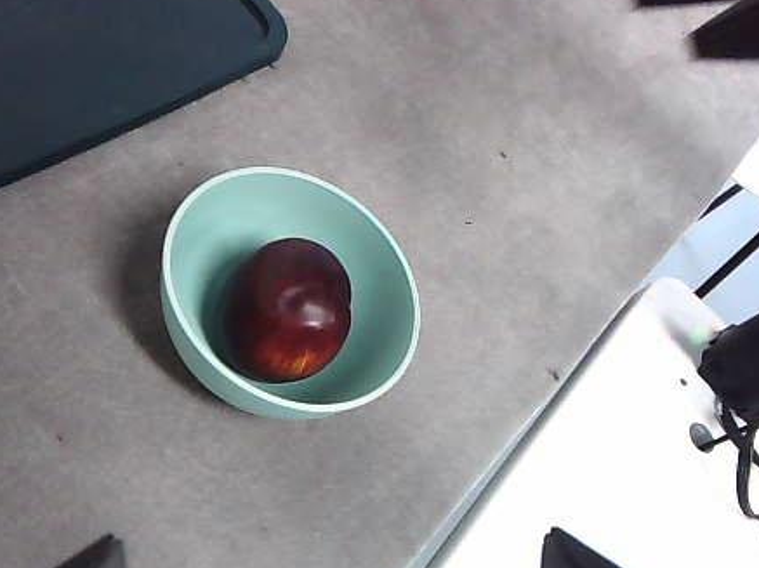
Operator: Which way should someone move the bowl located at 197,233 so it appears centred left-to-right in the photo, with the camera unchanged?
Robot: right
Operator: what move in the camera's directions, left/right, up/down and forward/back, gets the plum located at 287,310 to where the bowl located at 197,233 is? Answer in millimeters. Use signs: + is right and down and forward.
Robot: (-43, -37, +22)
